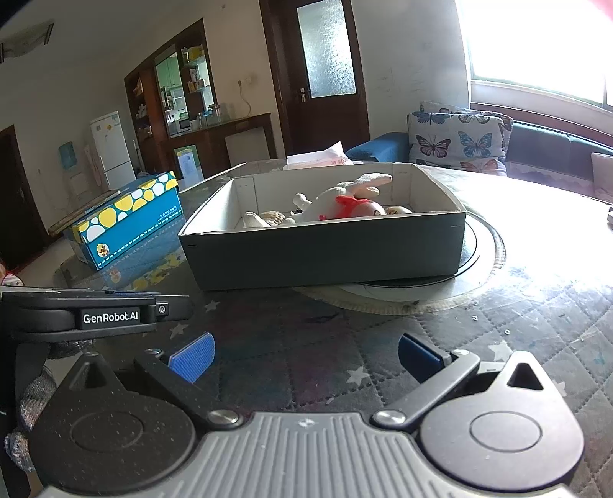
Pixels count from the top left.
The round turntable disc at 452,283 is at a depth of 10.2 inches.
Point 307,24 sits 78.8 inches from the camera.
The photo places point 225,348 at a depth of 9.2 inches.
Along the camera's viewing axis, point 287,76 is 90.2 inches out.
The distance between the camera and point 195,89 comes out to 114.6 inches.
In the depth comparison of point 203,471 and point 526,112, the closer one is point 203,471.
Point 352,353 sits 8.3 inches from the camera.
